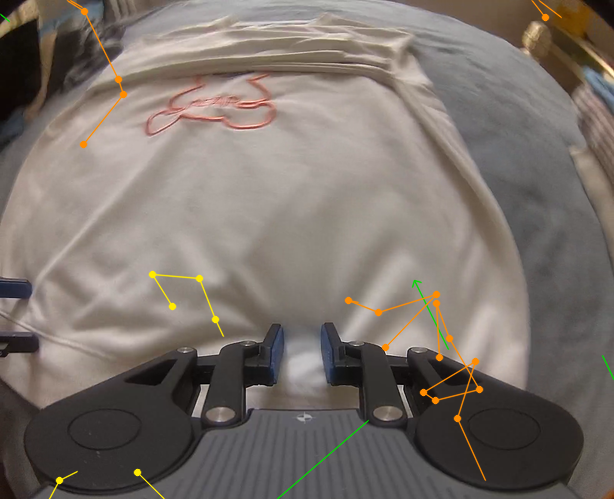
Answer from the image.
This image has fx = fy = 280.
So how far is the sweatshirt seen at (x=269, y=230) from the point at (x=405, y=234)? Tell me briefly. It's about 9.3 cm.
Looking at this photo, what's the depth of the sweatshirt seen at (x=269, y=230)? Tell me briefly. Roughly 18.7 cm.
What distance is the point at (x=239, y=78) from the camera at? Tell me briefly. About 27.3 cm.
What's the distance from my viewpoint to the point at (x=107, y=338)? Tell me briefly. 15.7 cm from the camera.
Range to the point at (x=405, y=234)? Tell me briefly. The depth is 18.8 cm.
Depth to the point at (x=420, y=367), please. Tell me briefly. The point at (x=420, y=367) sits about 7.5 cm away.
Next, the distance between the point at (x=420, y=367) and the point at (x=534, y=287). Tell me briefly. They're about 18.5 cm apart.
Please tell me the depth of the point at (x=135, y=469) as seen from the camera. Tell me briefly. Roughly 3.7 cm from the viewpoint.
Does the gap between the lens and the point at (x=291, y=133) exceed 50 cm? no
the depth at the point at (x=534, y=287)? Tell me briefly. Close to 17.6 cm.
